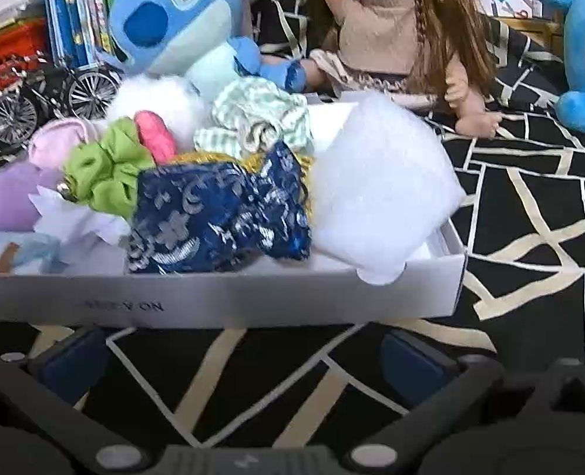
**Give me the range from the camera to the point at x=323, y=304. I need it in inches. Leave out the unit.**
7.2

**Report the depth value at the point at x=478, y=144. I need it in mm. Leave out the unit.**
339

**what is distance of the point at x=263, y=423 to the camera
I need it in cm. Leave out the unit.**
15.2

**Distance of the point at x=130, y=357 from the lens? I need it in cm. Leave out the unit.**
17.9

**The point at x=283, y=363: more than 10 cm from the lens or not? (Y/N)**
Y

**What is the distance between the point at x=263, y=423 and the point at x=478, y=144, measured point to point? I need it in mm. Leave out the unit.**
290

